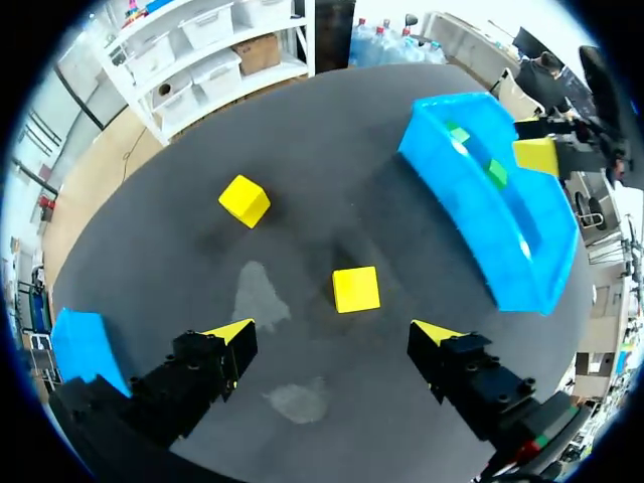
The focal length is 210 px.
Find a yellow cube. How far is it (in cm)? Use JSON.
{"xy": [357, 288], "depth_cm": 14.8}
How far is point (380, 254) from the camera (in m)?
0.186
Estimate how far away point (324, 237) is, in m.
0.187
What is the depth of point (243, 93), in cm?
99.5
